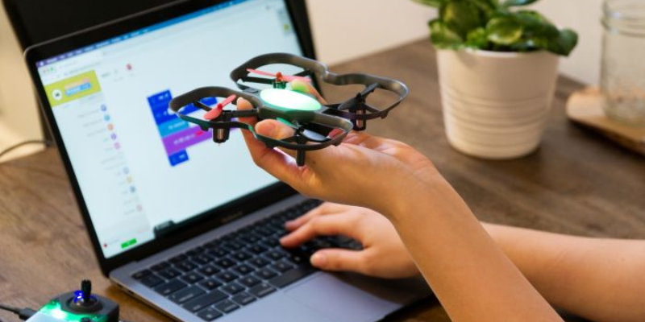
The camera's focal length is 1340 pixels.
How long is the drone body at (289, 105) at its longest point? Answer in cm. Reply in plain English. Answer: Along its longest axis, the drone body at (289, 105) measures 17.1 centimeters.
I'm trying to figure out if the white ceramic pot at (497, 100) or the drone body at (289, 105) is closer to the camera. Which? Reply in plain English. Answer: Out of the white ceramic pot at (497, 100) and the drone body at (289, 105), closest to the camera is the drone body.
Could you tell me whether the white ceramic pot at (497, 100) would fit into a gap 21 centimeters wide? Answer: Yes.
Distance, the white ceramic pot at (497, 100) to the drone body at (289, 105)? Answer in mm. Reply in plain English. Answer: The Euclidean distance from the white ceramic pot at (497, 100) to the drone body at (289, 105) measures 442 millimeters.
